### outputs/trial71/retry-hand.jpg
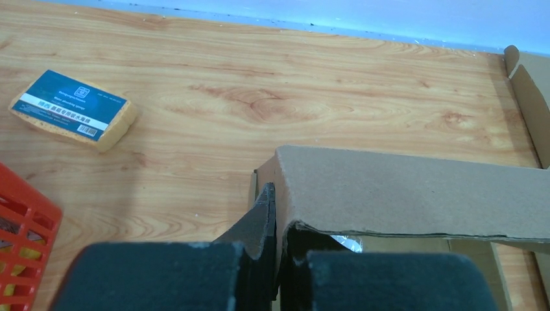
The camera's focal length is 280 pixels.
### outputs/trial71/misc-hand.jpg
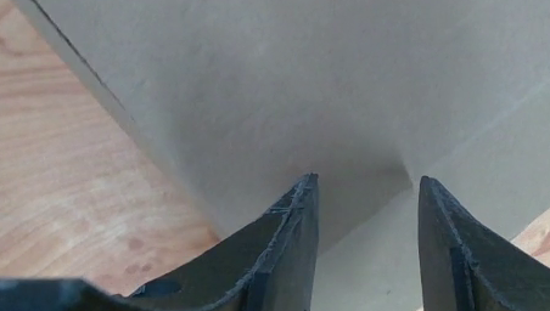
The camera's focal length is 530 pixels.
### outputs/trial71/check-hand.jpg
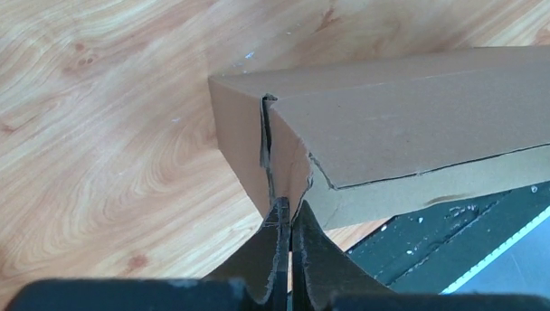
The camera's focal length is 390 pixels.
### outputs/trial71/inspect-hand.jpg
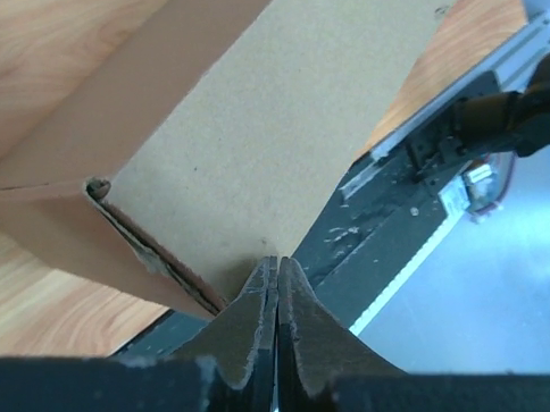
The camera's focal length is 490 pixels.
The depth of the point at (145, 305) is 32 centimetres.
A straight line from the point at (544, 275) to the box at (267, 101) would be 67 centimetres long.
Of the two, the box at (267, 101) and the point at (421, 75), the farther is the point at (421, 75).
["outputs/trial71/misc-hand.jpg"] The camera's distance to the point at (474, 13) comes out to 16 centimetres.
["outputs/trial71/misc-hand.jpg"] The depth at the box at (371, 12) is 15 centimetres.
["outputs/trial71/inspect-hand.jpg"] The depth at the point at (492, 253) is 59 centimetres.
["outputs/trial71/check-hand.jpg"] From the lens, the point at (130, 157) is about 32 centimetres away.
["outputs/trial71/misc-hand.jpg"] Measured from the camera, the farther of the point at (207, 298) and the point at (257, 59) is the point at (257, 59).
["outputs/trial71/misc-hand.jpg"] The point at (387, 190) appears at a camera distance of 16 centimetres.
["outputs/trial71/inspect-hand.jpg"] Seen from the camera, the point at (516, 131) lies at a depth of 46 centimetres.
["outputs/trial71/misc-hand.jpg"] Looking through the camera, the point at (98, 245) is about 23 centimetres away.
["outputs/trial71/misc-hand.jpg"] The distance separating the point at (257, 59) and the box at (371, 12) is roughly 4 centimetres.
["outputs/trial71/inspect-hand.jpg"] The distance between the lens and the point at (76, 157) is 16 centimetres.
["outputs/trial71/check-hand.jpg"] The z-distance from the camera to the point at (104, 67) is 30 centimetres.
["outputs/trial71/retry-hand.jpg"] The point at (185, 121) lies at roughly 36 centimetres from the camera.
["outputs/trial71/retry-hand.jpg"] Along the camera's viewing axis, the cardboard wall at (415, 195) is 12 centimetres out.
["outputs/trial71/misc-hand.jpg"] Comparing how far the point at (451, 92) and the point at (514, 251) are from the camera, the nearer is the point at (514, 251).
